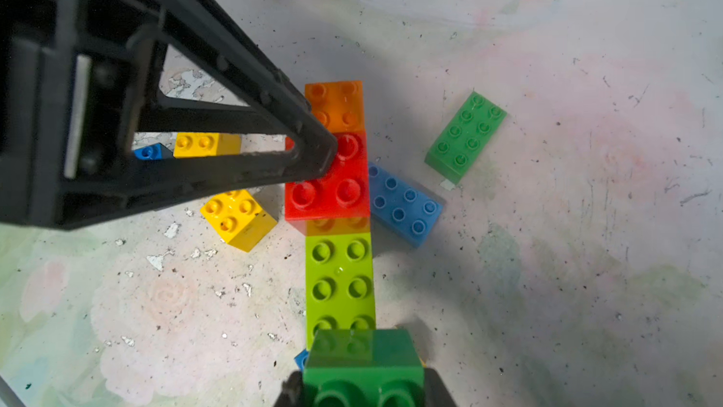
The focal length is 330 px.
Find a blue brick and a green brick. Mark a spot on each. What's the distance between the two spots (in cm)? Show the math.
Blue brick: pixel (404, 207), depth ≈ 24.1 cm
Green brick: pixel (462, 141), depth ≈ 25.5 cm
Difference in the image plane ≈ 6.7 cm
Depth difference = 25.5 − 24.1 = 1.4 cm
Distance = √(difference in the image plane² + depth difference²) = √(6.7² + 1.4²) = 6.8 cm
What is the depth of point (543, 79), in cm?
29.1
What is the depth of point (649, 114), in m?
0.278
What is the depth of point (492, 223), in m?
0.255
